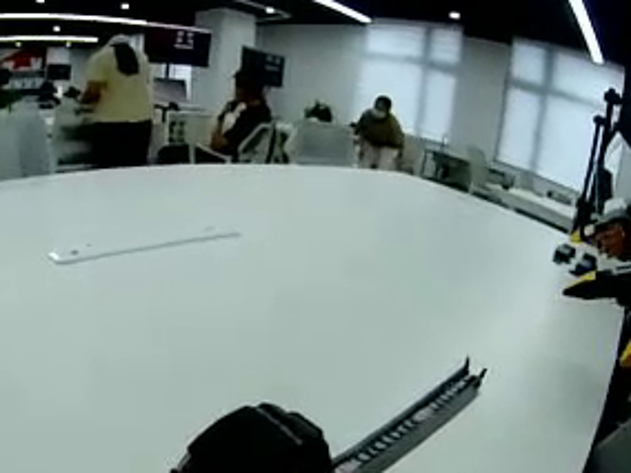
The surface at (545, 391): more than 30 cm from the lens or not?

yes

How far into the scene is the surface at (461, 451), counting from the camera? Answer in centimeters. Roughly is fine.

33 cm

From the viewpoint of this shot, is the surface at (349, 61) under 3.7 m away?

no

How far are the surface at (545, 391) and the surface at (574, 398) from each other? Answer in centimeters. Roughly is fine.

4 cm

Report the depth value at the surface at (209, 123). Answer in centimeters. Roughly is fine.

377 cm

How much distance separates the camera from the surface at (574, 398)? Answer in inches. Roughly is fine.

18 in

